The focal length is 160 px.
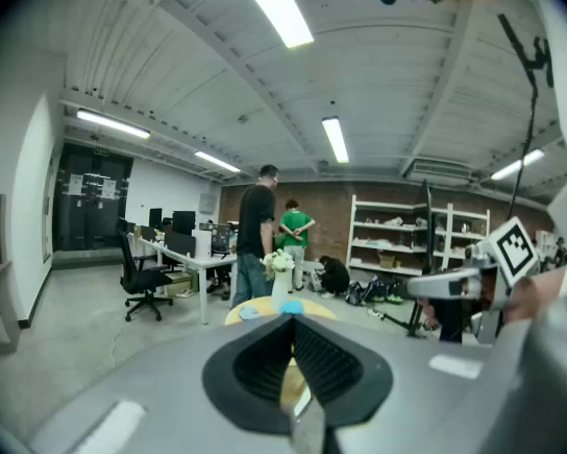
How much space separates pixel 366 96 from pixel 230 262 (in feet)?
8.680

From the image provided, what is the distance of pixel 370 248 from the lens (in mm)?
3357

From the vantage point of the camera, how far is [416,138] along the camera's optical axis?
1.830 metres

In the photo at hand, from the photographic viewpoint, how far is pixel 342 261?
12.145 ft

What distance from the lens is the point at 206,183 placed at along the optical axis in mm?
5134

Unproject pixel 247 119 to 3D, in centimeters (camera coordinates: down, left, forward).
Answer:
(-176.9, 59.5, 230.1)

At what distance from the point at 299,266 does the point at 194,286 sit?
1867 millimetres

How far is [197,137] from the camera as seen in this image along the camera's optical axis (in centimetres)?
279.6

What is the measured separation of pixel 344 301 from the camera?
254.1 centimetres

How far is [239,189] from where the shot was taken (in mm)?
5369

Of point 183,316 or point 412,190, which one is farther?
point 412,190

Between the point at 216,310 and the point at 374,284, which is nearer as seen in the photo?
the point at 216,310

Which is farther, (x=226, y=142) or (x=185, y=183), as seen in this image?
(x=185, y=183)

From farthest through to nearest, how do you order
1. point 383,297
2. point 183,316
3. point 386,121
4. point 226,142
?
point 226,142
point 383,297
point 386,121
point 183,316

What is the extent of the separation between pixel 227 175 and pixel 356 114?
432.7 cm

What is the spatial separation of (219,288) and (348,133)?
11.544 ft

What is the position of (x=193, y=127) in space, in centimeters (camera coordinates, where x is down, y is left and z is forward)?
(-185.2, 167.2, 245.6)

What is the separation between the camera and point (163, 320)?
4.574 ft

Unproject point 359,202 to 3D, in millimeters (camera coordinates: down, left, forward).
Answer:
(-514, -1571, 3075)

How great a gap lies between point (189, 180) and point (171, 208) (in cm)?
106.8

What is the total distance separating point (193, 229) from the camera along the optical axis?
1.728m

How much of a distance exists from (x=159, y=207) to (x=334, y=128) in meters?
4.605

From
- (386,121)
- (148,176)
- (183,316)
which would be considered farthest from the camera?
(148,176)
